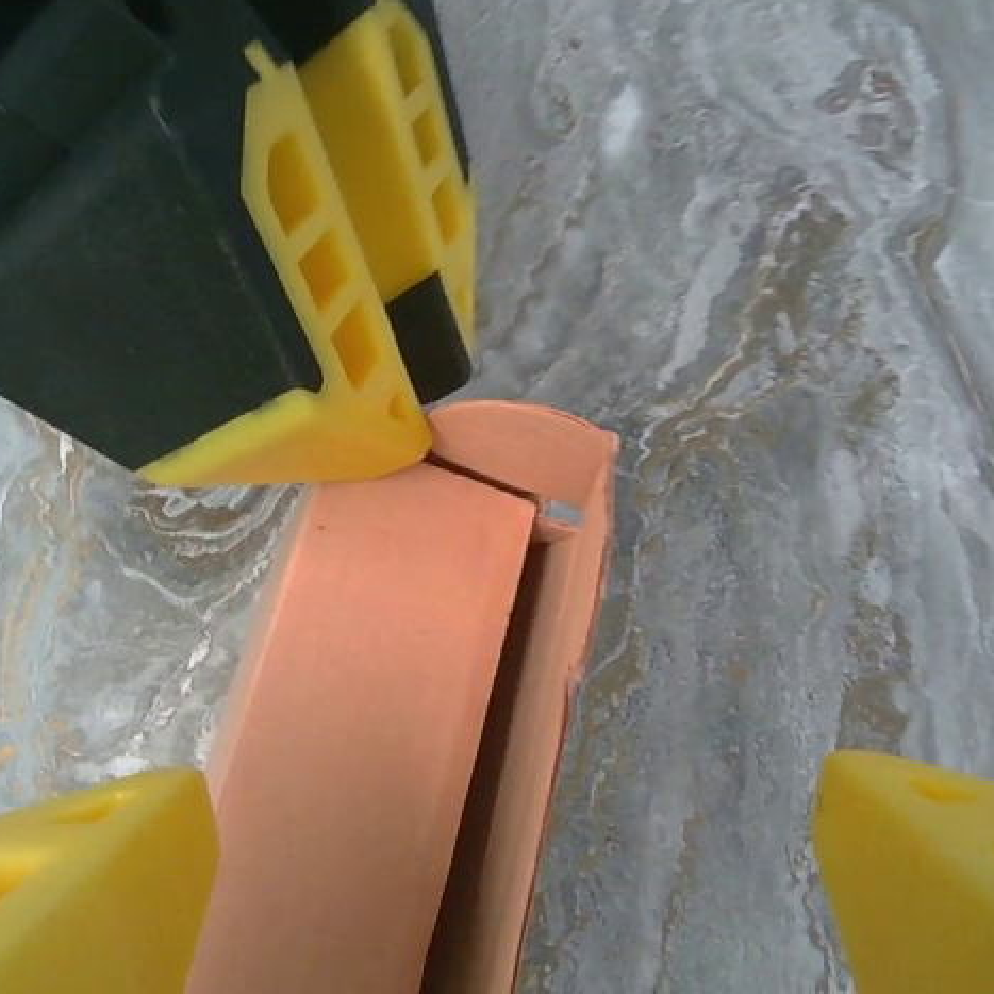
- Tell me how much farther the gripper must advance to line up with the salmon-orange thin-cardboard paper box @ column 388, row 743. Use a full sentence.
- Depth-wise, along the approach, the salmon-orange thin-cardboard paper box @ column 388, row 743 lies in front of the fingers by 31 mm.
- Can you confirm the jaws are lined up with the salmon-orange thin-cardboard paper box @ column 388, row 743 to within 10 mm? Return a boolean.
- false
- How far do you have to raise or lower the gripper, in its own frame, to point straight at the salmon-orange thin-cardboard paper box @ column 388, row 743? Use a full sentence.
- In gripper coordinates, the vertical correction needed to align with the salmon-orange thin-cardboard paper box @ column 388, row 743 is 20 mm down.
